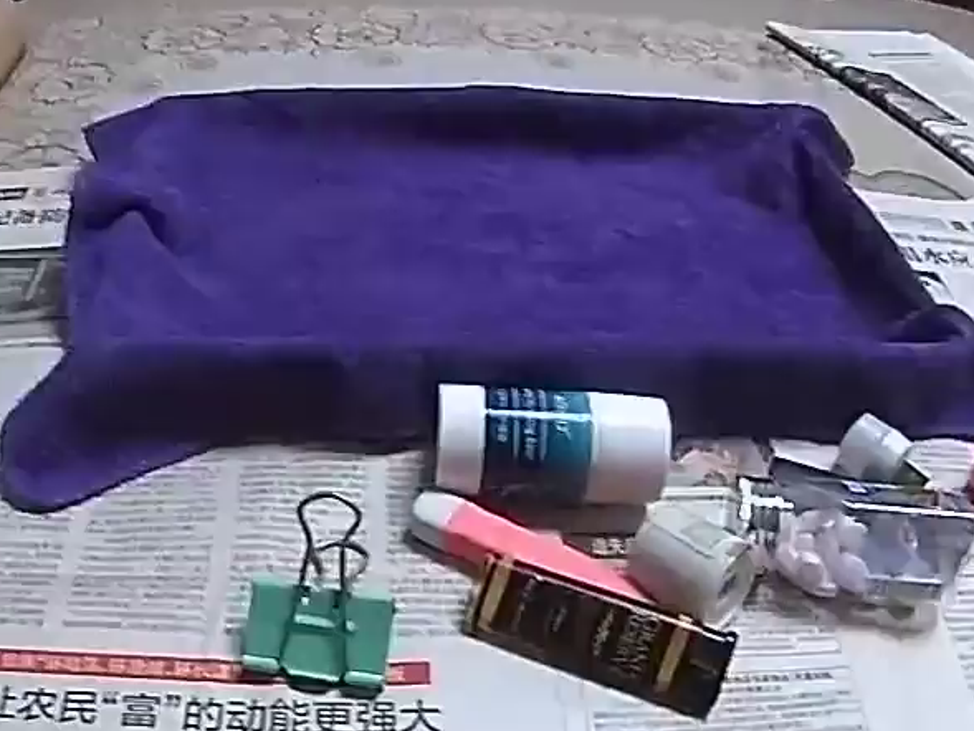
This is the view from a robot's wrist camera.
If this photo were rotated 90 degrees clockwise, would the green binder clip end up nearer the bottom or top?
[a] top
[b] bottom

[a]

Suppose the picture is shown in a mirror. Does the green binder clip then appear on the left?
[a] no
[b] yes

[a]

